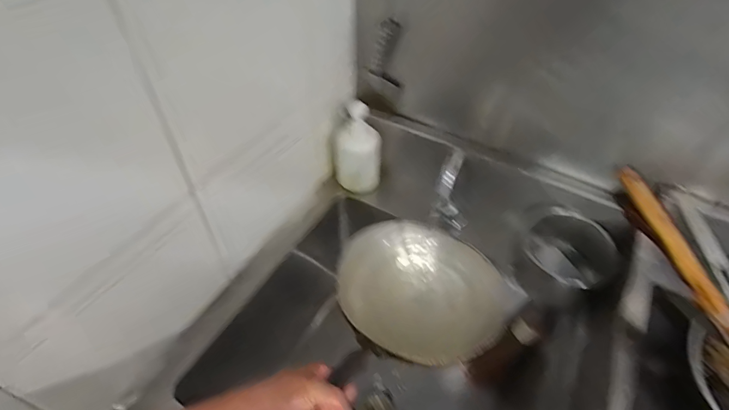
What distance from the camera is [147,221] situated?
546 mm

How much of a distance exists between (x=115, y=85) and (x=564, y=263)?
0.754 m

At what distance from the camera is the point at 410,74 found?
82.3cm

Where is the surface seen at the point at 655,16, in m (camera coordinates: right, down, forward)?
(0.476, -0.309, 0.679)

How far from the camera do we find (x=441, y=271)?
2.473 ft

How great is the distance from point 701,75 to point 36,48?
898mm

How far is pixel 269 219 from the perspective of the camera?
0.761 m

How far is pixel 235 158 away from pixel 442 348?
0.475m

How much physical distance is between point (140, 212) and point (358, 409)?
705mm

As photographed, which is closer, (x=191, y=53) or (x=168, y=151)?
(x=191, y=53)

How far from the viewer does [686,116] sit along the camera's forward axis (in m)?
0.711

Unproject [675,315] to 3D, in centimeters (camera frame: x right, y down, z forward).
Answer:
(49.8, 17.6, 66.3)

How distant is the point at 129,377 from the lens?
62.1 centimetres

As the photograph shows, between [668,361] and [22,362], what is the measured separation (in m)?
0.858

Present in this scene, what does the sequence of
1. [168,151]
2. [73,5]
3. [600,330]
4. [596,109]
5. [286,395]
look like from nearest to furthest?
[73,5]
[286,395]
[168,151]
[600,330]
[596,109]

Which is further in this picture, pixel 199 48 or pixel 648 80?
pixel 648 80

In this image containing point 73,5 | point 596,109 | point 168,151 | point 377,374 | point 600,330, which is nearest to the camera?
point 73,5

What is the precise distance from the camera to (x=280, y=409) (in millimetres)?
467

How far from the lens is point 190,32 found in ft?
1.500

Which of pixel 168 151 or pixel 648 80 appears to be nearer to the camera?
pixel 168 151

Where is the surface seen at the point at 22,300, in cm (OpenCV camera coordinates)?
(-36.4, 10.1, 44.1)

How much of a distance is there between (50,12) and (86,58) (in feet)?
0.182

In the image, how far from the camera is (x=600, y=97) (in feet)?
2.531
